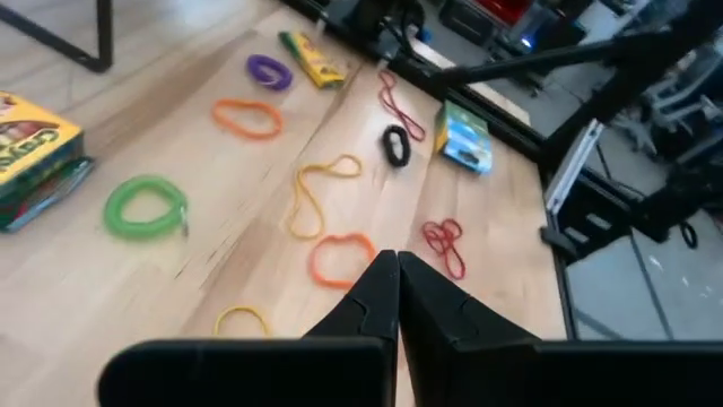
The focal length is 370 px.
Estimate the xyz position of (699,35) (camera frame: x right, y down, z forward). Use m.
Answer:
(0.409, -0.209, 0.443)

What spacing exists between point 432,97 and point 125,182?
17.62 inches

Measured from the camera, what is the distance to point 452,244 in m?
0.382

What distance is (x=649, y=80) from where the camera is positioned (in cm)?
48.9

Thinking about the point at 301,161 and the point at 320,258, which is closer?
the point at 320,258

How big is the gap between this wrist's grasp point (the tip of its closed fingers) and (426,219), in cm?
28.6

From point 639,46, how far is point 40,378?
0.658m

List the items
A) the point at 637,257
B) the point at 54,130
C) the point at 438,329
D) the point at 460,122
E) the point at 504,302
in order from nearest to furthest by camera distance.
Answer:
the point at 438,329 < the point at 54,130 < the point at 504,302 < the point at 460,122 < the point at 637,257

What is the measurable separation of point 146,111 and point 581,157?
0.558 m

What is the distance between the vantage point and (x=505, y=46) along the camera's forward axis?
3.580m

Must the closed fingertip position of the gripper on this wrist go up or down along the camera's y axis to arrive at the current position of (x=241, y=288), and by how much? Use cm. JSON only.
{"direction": "down", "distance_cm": 3.7}

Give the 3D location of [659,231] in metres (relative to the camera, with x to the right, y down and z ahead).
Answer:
(0.525, 0.043, 0.645)

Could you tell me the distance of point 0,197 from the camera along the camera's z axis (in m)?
0.200

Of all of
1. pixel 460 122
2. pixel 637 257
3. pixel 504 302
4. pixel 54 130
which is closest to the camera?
pixel 54 130

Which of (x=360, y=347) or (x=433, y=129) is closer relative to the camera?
(x=360, y=347)

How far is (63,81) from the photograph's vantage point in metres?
0.287

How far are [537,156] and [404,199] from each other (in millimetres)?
330

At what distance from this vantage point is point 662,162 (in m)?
3.603

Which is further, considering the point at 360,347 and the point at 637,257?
the point at 637,257

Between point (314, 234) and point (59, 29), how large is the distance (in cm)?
28.6

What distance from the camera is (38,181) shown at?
22.1 centimetres

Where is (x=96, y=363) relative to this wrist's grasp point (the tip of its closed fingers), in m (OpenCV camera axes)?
(-0.152, 0.064, 0.082)

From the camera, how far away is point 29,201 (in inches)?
8.58

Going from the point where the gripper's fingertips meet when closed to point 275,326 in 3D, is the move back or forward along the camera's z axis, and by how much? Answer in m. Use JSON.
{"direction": "forward", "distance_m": 0.138}

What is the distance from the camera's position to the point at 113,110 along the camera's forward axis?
29.2cm

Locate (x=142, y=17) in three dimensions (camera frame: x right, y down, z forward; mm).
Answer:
(-230, -197, 376)

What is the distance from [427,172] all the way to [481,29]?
3.660 m
